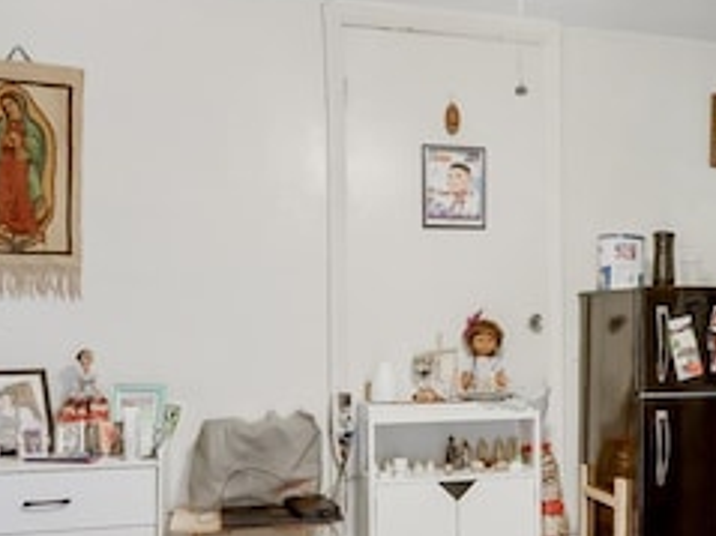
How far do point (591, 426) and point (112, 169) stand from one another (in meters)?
2.16

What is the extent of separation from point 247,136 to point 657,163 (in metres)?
1.80

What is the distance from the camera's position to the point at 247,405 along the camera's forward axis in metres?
3.84

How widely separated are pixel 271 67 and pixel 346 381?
1307mm

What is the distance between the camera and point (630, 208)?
406 cm

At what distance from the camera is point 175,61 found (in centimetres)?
389

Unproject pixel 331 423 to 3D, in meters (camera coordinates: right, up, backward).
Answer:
(-0.09, -0.64, -3.85)

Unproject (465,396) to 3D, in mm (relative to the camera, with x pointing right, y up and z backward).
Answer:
(466, -549, -3878)

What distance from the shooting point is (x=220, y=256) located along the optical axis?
12.7 ft

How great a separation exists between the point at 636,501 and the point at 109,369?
206cm

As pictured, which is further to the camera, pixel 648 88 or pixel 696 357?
pixel 648 88

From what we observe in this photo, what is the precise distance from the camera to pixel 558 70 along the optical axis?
159 inches

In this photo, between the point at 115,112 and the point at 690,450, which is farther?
the point at 115,112

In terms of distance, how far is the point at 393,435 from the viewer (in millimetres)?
3866

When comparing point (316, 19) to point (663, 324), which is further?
point (316, 19)

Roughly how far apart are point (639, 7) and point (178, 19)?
72.4 inches

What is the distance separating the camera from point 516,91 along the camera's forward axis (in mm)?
4029

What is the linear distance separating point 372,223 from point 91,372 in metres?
1.21

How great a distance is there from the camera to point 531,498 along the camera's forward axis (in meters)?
3.63

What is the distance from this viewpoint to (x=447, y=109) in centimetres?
398

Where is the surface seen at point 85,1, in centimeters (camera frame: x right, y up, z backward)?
(-97, 99, -385)
